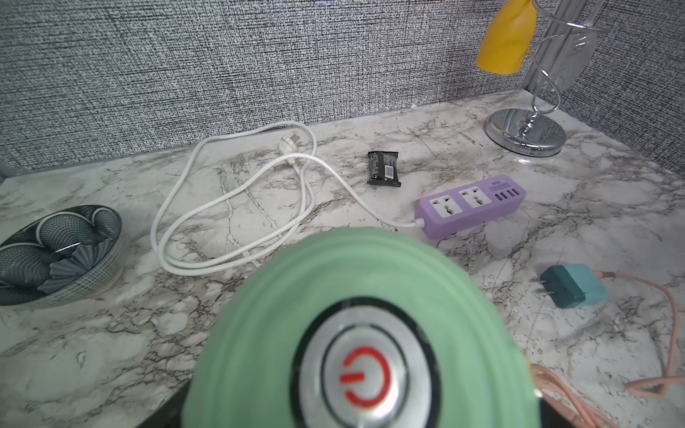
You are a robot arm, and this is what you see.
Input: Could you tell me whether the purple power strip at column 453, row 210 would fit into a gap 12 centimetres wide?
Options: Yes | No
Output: Yes
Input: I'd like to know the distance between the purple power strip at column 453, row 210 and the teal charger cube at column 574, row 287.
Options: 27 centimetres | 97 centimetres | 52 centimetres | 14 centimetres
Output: 14 centimetres
